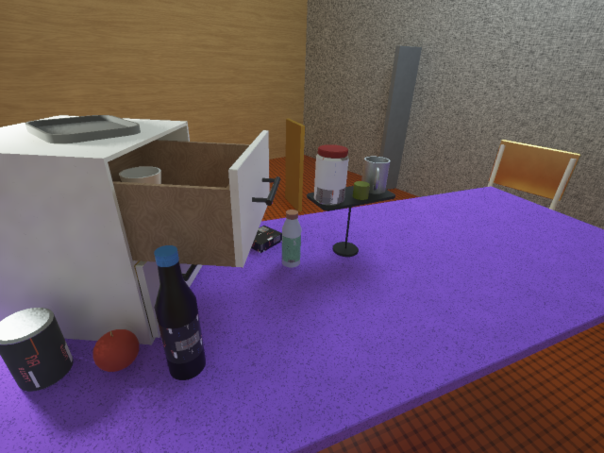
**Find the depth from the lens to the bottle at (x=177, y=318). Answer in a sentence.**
The camera's distance to the bottle at (x=177, y=318) comes out to 46.1 centimeters.

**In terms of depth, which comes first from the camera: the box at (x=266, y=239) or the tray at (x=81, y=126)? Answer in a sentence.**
Between the box at (x=266, y=239) and the tray at (x=81, y=126), the one that comes first in depth is the tray.

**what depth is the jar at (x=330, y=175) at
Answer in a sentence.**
The jar at (x=330, y=175) has a depth from the camera of 71.1 centimeters.

